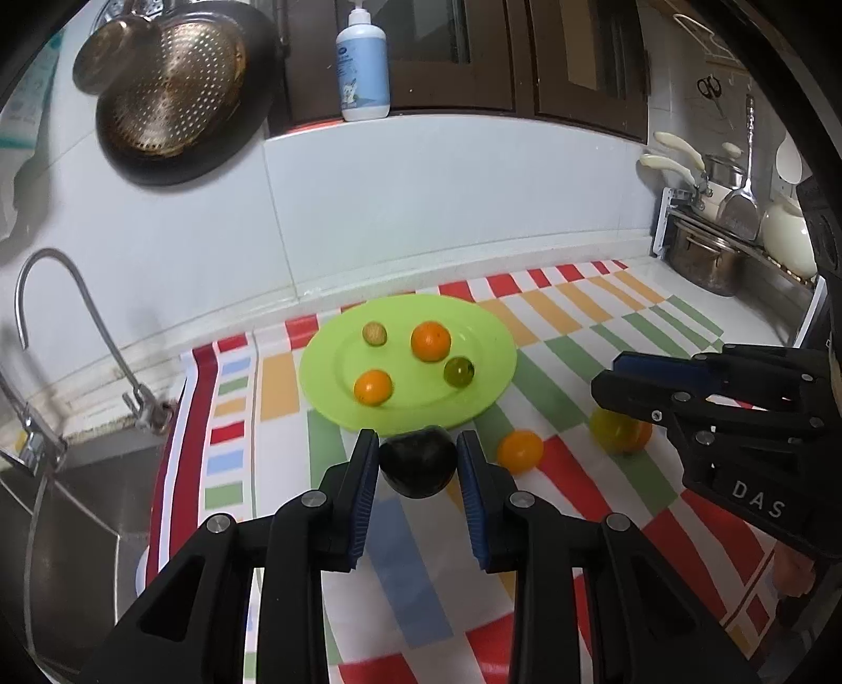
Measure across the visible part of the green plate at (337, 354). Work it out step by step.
Real size ~ 21.6 cm
Edge pixels: (300, 378), (515, 348)
Apparent size = sqrt((515 - 300)**2 + (378 - 348)**2) = 217 px
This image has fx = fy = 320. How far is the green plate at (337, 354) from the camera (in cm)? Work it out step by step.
Distance = focal length * real size / apparent size = 320 * 21.6 / 217 = 31.9 cm
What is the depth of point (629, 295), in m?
0.427
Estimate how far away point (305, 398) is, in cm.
30.8
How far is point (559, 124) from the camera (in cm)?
35.9
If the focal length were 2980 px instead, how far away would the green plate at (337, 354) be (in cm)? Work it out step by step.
Distance = focal length * real size / apparent size = 2980 * 21.6 / 217 = 296.6 cm
